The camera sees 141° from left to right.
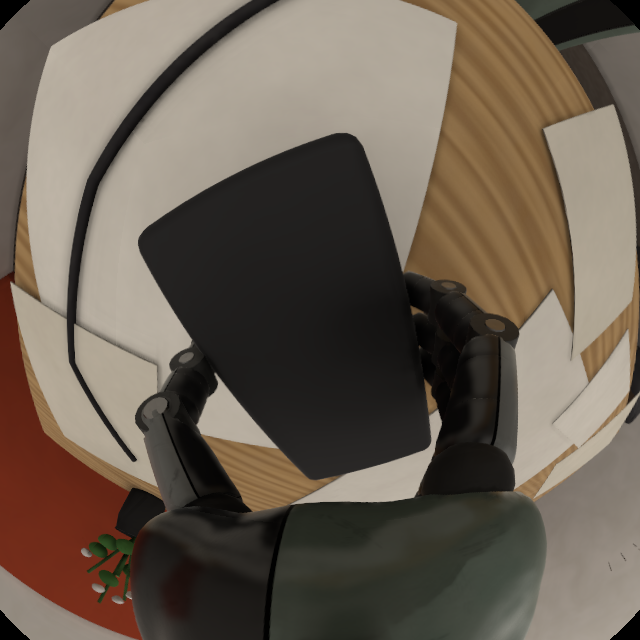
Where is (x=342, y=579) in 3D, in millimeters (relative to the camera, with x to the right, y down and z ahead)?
(2, 29, 18)

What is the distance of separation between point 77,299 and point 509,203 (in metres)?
0.504

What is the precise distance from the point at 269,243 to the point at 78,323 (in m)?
0.348

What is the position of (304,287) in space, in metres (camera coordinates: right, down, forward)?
(-0.006, -0.012, 0.098)

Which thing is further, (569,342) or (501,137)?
(569,342)

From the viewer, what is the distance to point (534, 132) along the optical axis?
0.488ft

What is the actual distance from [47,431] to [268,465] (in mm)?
769

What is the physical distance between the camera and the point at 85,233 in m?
0.190

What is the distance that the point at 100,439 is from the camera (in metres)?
0.385

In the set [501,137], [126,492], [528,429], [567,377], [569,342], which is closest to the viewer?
[501,137]

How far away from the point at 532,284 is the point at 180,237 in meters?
0.335

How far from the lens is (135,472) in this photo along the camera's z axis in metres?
0.449

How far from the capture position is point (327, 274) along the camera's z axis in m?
0.096

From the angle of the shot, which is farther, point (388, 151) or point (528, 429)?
point (528, 429)

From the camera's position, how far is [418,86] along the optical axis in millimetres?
142

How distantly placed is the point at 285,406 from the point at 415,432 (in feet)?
0.280

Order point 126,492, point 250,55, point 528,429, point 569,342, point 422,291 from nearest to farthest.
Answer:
1. point 422,291
2. point 250,55
3. point 569,342
4. point 528,429
5. point 126,492

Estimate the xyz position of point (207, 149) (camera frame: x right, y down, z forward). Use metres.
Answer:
(-0.093, -0.140, 0.168)

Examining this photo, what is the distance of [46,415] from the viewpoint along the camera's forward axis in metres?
0.382

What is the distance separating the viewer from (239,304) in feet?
0.327

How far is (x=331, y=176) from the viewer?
0.079m

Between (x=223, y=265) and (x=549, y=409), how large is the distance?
1.939ft
